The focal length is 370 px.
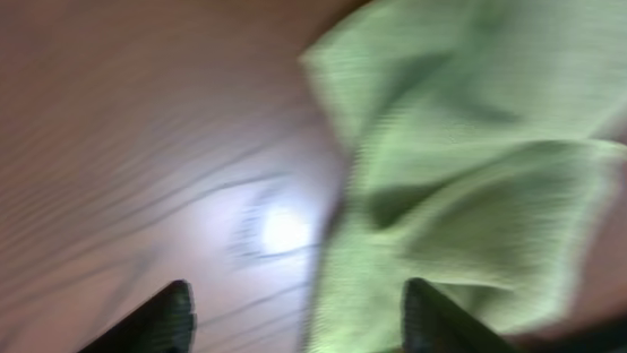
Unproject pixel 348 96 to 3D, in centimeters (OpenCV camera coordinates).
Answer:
(1.6, -3.9, 17.9)

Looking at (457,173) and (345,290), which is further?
(345,290)

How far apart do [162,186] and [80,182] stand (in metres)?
0.042

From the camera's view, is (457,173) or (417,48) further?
(457,173)

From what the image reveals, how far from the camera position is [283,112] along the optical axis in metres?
0.180

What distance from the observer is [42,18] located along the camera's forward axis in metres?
0.152

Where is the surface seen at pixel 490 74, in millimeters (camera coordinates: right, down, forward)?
(85, -50, 181)

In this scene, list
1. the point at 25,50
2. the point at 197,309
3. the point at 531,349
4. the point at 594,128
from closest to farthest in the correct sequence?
1. the point at 25,50
2. the point at 594,128
3. the point at 197,309
4. the point at 531,349

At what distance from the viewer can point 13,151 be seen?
17.4 centimetres

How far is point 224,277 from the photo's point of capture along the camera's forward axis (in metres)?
0.218

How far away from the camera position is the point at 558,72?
0.605 feet

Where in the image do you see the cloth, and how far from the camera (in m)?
(478, 163), 0.201 m

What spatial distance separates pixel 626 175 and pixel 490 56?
0.367 feet

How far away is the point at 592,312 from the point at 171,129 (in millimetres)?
290

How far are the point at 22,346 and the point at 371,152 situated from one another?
0.833 ft

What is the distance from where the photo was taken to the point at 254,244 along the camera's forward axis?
0.210 meters

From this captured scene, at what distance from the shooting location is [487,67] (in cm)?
18.0

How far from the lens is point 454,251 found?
0.705ft
